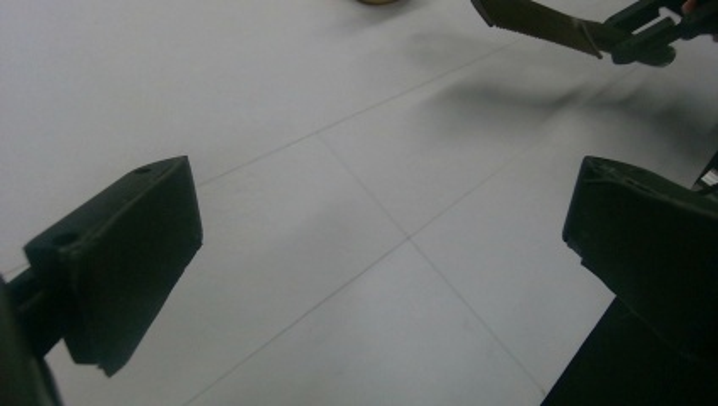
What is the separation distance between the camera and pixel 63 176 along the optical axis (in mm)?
188

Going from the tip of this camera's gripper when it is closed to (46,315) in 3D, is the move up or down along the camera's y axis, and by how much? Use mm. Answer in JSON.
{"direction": "down", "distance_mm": 21}

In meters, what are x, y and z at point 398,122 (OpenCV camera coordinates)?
(0.029, -0.059, 0.267)

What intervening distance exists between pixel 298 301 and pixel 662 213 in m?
0.154

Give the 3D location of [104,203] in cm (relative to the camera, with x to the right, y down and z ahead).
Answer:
(-4.5, 0.0, 6.4)

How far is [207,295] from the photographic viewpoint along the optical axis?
0.175 metres

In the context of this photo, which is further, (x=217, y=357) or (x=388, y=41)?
(x=388, y=41)

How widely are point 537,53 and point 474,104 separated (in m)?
0.124

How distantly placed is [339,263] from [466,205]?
97 millimetres

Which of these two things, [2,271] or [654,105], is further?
[654,105]

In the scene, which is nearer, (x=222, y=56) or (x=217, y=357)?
(x=217, y=357)

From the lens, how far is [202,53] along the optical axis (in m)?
0.257

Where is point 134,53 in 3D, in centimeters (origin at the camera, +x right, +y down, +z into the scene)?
(-14.9, -10.0, 24.3)

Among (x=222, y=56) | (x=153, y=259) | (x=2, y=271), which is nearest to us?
(x=153, y=259)

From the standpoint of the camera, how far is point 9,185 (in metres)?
0.179

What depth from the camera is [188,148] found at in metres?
0.215

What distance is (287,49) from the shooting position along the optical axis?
27.9cm

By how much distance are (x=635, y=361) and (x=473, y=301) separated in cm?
9.9

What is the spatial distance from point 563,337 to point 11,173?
0.306 m

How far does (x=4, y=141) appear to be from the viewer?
190 mm

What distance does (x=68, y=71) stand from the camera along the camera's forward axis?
0.730 feet

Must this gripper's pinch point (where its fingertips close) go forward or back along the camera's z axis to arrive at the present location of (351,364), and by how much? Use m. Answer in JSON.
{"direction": "forward", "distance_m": 0.067}

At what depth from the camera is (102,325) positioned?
0.058 metres

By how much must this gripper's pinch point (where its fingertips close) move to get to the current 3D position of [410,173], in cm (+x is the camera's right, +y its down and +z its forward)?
(3.0, -1.5, 13.7)

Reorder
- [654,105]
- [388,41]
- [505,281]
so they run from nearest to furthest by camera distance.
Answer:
[505,281]
[388,41]
[654,105]

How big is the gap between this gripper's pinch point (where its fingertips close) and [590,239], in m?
0.055

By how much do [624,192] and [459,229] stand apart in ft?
0.533
